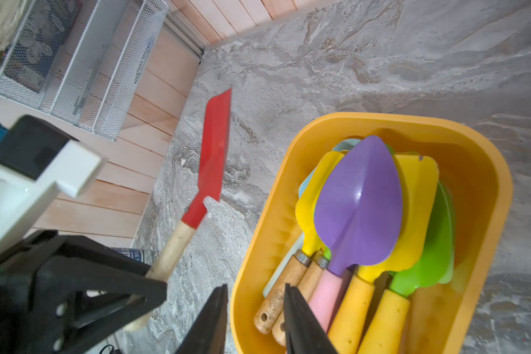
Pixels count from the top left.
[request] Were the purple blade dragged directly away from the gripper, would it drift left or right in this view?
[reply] right
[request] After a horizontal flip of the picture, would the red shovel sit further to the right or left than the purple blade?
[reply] right
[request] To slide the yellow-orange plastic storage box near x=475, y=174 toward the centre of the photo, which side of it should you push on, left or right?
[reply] right
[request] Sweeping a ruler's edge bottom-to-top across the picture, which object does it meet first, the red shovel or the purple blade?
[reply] the red shovel
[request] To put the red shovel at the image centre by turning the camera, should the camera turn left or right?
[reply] left
